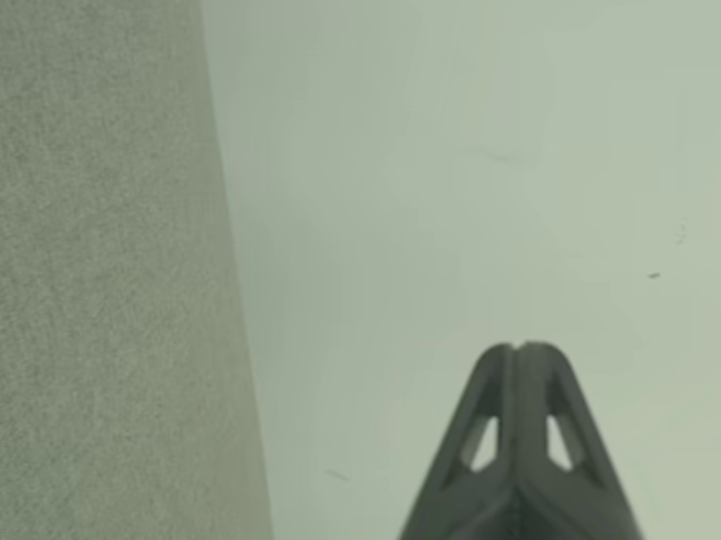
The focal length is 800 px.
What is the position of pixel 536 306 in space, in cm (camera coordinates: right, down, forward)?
(12.5, 2.7, 55.9)

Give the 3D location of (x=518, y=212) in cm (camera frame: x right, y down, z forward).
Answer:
(10.7, -3.9, 53.5)

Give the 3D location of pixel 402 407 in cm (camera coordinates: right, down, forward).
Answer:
(3.2, 10.7, 61.5)

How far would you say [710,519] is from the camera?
59.3cm

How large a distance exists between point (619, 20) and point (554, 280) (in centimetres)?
18.0

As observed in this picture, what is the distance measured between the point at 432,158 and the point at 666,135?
156mm

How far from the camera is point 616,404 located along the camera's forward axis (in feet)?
1.879

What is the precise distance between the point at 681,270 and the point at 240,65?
326mm

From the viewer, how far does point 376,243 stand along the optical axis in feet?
1.861

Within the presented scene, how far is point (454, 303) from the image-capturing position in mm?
571

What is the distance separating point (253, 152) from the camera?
0.561m

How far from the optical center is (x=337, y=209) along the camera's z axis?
0.563m

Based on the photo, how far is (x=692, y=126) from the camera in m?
0.488

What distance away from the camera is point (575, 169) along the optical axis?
51.6cm

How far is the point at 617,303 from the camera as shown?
54.4 centimetres
